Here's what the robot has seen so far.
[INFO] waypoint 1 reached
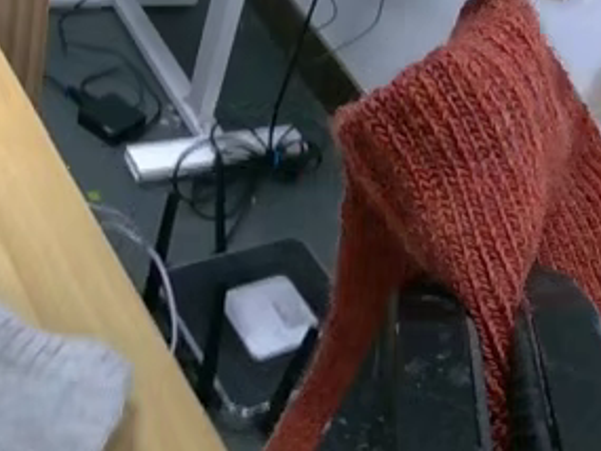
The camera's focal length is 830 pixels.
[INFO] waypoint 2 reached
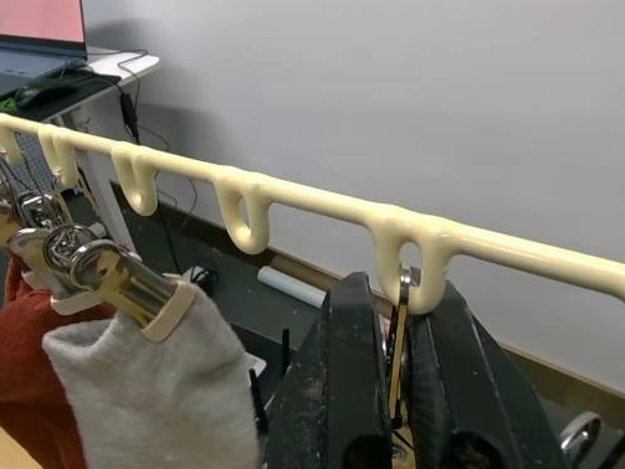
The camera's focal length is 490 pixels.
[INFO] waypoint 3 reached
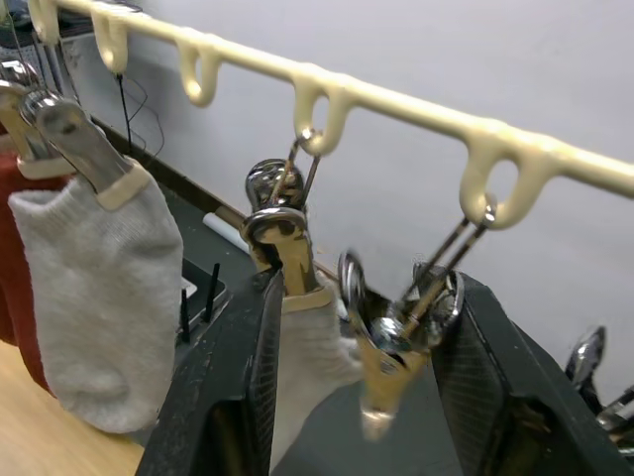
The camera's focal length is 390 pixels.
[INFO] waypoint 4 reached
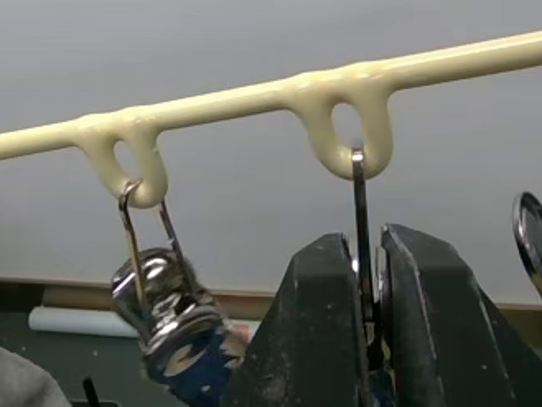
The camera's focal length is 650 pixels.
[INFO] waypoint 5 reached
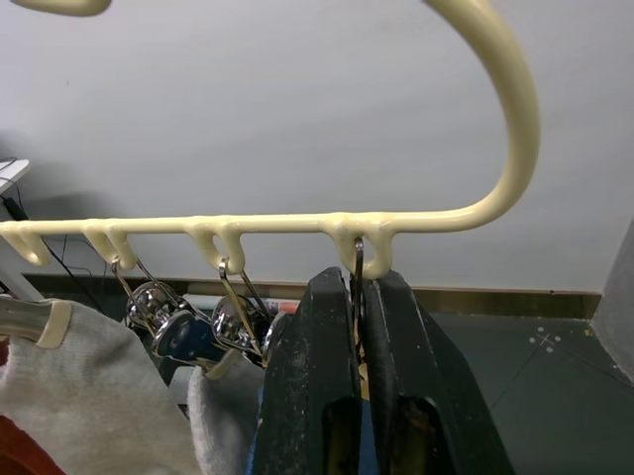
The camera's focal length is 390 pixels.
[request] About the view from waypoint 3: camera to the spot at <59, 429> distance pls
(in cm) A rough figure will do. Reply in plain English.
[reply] From where the picture was taken, the spot at <59, 429> is about 25cm away.
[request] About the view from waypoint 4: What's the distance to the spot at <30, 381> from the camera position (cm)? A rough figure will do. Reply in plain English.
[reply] The camera is separated from the spot at <30, 381> by 22cm.
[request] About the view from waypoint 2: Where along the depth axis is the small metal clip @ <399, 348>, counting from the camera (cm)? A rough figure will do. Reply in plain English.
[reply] The small metal clip @ <399, 348> appears at a camera distance of 8cm.
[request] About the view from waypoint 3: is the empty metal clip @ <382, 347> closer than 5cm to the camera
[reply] No
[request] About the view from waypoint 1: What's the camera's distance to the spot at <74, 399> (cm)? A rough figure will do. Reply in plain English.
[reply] The distance from the camera to the spot at <74, 399> is 24cm.
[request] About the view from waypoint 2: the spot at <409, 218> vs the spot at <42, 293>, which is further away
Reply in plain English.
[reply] Of the spot at <409, 218> and the spot at <42, 293>, the one sitting further away is the spot at <42, 293>.
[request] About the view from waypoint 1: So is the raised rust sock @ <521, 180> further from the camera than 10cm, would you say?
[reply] No
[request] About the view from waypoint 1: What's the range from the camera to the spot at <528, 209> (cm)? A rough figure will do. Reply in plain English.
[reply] The spot at <528, 209> appears at a camera distance of 9cm.
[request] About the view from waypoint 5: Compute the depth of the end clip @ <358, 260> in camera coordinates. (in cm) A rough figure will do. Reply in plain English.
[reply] The end clip @ <358, 260> appears at a camera distance of 9cm.
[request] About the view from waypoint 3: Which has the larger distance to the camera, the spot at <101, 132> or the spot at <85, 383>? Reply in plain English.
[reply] Checking the spot at <101, 132> against the spot at <85, 383>, the farther from the camera turns out to be the spot at <85, 383>.
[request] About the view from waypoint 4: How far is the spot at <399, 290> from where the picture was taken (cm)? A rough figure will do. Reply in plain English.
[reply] The spot at <399, 290> sits 9cm from the camera.
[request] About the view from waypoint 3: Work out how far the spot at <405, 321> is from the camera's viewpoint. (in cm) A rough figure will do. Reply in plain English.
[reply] The distance between the lens and the spot at <405, 321> is 9cm.
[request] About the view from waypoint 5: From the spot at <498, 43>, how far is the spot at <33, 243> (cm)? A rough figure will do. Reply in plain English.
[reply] The direct distance between the spot at <498, 43> and the spot at <33, 243> works out to 14cm.
